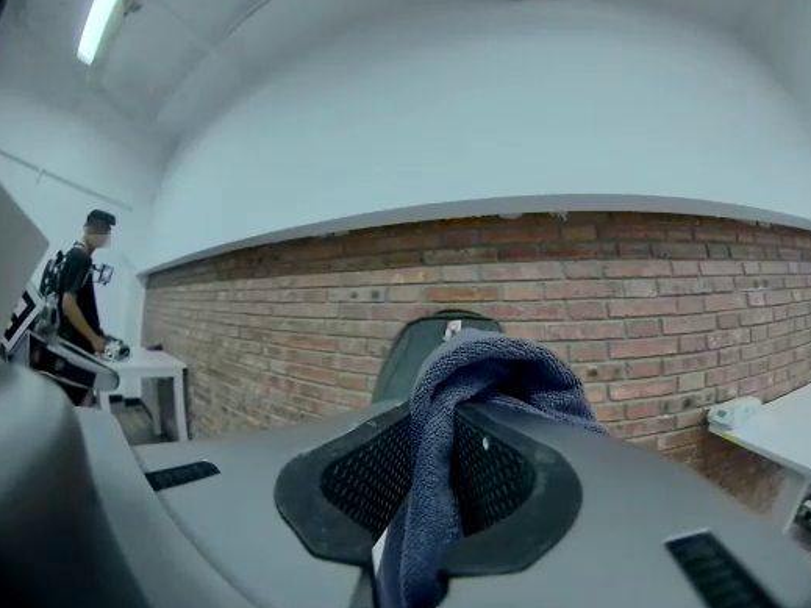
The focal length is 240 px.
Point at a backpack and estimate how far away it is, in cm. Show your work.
Position in the image: (419, 336)
Edge pixels: (375, 383), (475, 312)
Size in the image = √((475 − 375)² + (383 − 312)²) = 123 px
True size ≈ 31.2 cm
Depth = focal length × true size / size in the image = 240 × 31.2 / 123 = 60.9 cm
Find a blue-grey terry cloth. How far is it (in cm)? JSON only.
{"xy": [482, 366], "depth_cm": 9.9}
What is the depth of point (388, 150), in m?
0.705
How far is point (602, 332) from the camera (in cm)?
57.5
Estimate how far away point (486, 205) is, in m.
0.621
